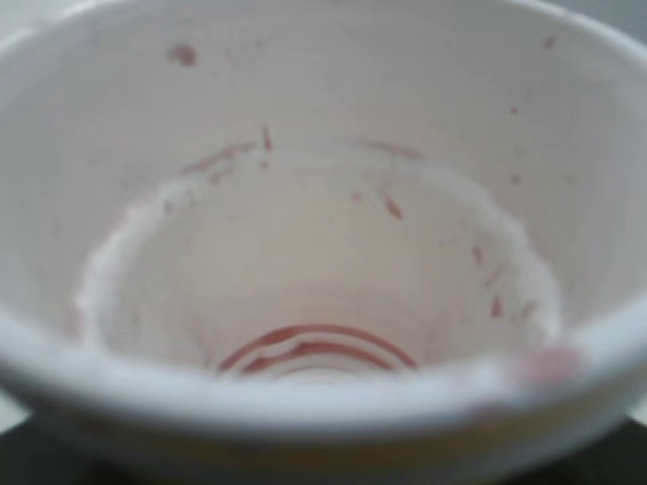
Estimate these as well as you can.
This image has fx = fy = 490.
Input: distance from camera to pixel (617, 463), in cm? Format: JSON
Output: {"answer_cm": 5.7}
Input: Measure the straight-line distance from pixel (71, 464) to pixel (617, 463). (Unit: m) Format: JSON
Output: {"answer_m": 0.063}
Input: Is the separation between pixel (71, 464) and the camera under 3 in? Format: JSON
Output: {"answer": true}
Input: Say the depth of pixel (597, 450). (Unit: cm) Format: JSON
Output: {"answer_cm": 6.1}
